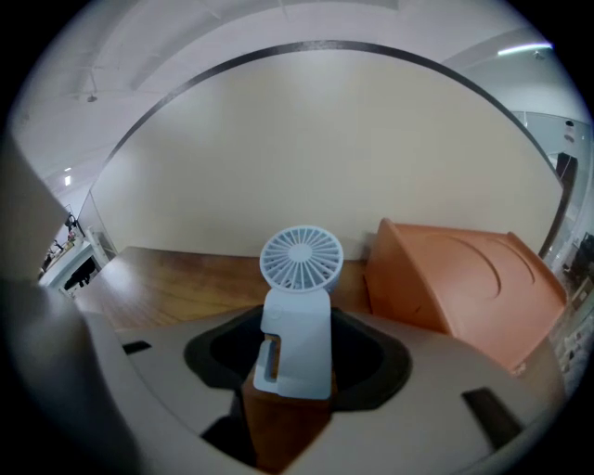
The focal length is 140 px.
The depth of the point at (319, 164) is 13.2 cm.
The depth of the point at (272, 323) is 8.7 cm.
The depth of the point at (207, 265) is 21.2 cm.
